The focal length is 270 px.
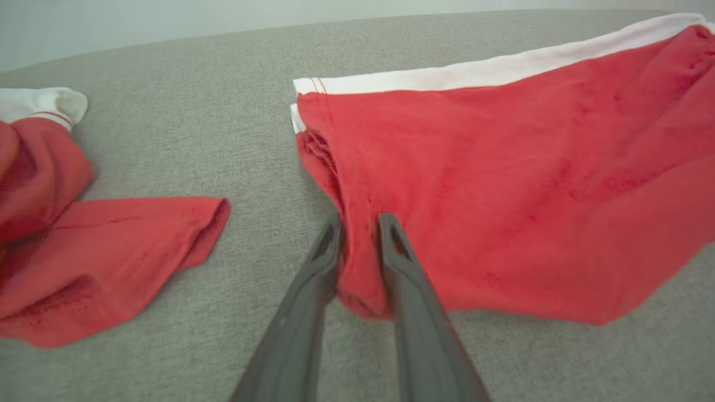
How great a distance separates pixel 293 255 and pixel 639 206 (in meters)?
0.16

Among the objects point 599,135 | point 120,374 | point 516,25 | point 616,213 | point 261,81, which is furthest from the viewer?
point 516,25

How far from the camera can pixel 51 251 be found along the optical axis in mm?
109

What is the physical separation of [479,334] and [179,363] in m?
0.12

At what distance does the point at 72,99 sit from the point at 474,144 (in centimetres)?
25.4

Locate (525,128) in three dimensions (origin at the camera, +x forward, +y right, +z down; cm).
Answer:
(15.0, 9.5, -3.6)

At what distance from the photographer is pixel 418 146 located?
14.1 cm

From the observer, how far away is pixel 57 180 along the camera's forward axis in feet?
0.41

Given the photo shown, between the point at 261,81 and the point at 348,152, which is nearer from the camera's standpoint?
the point at 348,152

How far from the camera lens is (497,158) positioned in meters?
0.14

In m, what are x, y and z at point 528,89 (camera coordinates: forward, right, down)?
(0.168, 0.109, -0.065)

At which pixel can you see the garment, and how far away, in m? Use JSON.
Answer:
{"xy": [502, 183], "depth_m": 0.131}

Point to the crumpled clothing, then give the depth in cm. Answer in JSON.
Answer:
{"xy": [84, 263], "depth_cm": 9.7}

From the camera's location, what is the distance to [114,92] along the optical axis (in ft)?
0.64

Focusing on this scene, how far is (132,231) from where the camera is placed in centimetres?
11.0

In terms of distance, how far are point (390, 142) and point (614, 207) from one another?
110 millimetres

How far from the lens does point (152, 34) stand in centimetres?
37.5

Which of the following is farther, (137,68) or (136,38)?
(136,38)

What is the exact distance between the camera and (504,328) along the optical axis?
0.11 meters
